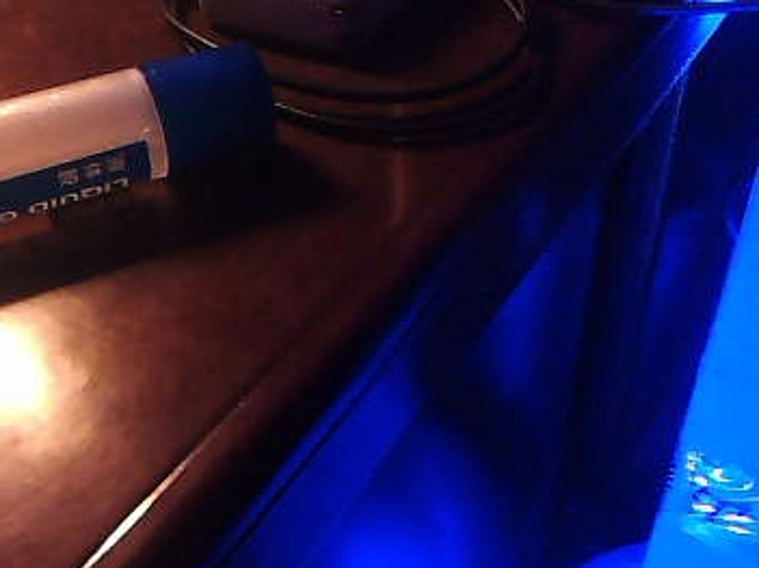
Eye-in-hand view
Is the blue cap more than 1 inch in width?
A. Yes
B. No
A
